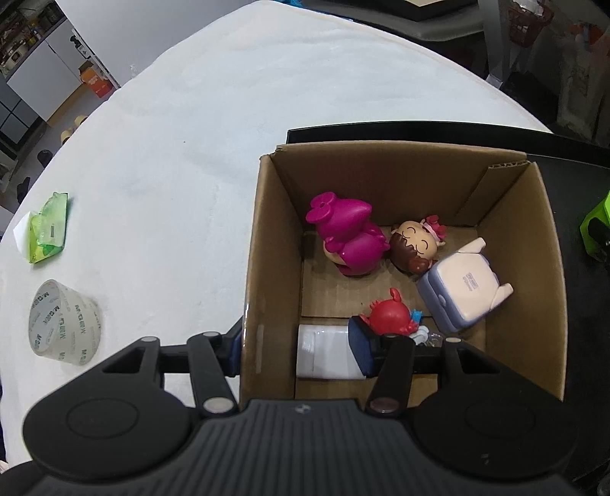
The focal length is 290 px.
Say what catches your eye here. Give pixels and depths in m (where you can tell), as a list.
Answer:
- white block (324, 351): 0.170 m
- red crab toy (390, 314): 0.163 m
- clear tape roll (63, 322)
- open cardboard box (267, 267): 0.134 m
- pale lilac block toy (463, 288): 0.138 m
- green packet (49, 232)

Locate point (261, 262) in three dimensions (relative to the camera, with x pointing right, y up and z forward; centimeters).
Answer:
(-1.8, -0.3, 12.7)

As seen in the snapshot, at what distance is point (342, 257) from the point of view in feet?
0.562

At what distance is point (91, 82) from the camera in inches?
48.08

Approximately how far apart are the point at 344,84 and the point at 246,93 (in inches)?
4.71

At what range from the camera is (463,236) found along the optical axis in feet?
0.614

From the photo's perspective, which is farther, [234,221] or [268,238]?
[234,221]

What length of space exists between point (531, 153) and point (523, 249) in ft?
0.516

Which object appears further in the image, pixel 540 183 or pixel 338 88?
pixel 338 88

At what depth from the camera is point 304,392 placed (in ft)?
0.576

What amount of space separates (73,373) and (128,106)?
0.425 metres

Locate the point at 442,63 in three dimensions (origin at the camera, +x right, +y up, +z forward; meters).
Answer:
(0.172, 0.235, 0.257)

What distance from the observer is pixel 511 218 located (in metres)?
0.136

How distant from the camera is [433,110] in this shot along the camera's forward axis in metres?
0.239

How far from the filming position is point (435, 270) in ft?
0.485

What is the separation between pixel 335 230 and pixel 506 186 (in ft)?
0.357

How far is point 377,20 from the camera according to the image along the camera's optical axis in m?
0.361

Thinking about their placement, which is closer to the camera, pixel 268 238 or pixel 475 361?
pixel 475 361
